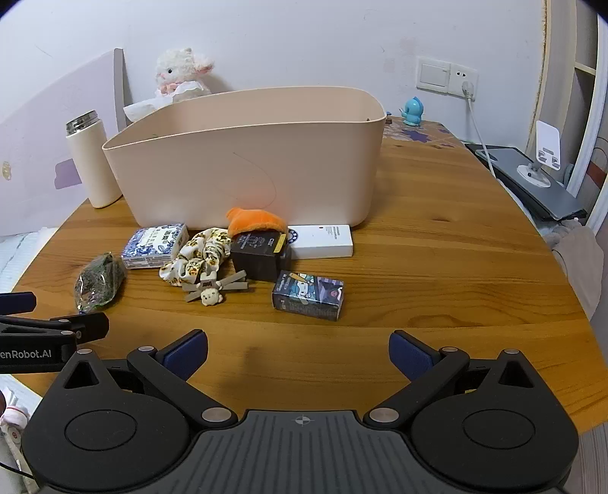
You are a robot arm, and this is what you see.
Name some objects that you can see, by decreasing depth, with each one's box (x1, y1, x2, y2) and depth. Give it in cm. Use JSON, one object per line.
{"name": "blue toy figurine", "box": [401, 97, 424, 126], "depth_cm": 52.1}
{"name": "white plush toy", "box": [124, 48, 214, 122], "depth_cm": 46.4}
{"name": "white thermos bottle", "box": [66, 111, 122, 208], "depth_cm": 27.2}
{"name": "white box", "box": [288, 225, 353, 259], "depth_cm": 24.4}
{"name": "blue and white box", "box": [121, 223, 189, 269], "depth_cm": 23.8}
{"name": "orange plush item", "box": [226, 207, 287, 238], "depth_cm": 22.4}
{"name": "bear hair clip", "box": [182, 270, 249, 306], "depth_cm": 21.2}
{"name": "black box", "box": [231, 230, 291, 282], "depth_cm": 21.2}
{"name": "plastic wrapped green item", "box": [74, 253, 127, 313], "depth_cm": 20.8}
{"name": "beige plastic bin", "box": [103, 86, 385, 229], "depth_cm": 20.7}
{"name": "black box", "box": [272, 271, 344, 321], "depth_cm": 19.2}

